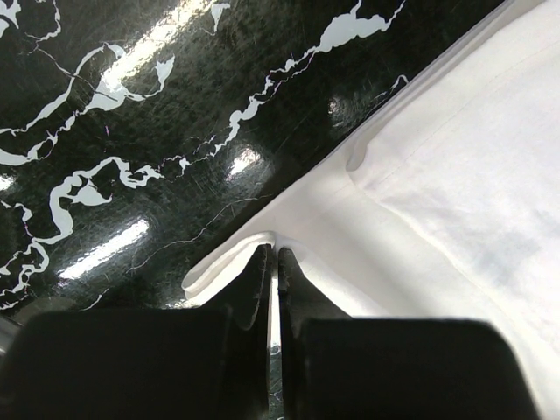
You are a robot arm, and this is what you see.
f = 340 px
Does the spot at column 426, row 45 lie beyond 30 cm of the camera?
No

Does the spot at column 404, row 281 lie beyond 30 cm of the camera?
No

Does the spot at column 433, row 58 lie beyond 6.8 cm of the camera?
Yes

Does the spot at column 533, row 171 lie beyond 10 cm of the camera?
Yes

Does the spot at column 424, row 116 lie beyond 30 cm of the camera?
No

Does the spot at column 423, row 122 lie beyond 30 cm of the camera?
No

